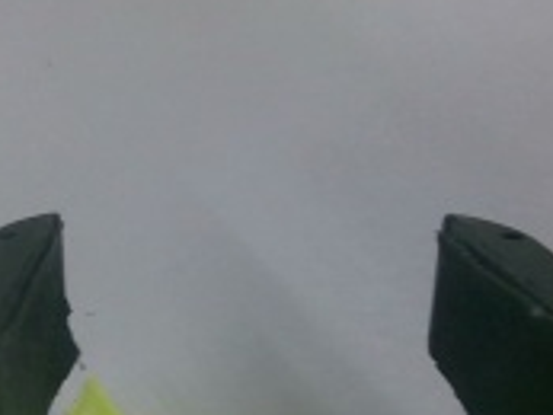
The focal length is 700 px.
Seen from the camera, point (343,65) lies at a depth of 20 cm.
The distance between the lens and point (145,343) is 16 cm.
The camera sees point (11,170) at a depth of 18 cm.
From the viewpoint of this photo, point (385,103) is 20 cm away.
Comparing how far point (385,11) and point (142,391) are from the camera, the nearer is point (142,391).
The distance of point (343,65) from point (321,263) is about 6 cm.
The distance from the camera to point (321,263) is 17 cm.
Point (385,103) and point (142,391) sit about 10 cm from each other.
